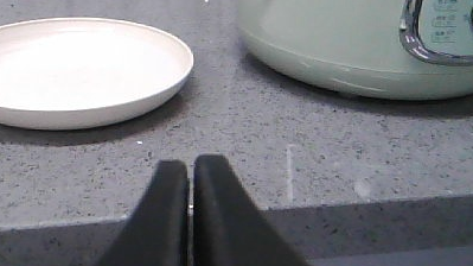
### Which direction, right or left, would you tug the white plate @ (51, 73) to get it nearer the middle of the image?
right

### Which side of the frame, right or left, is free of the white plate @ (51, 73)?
right

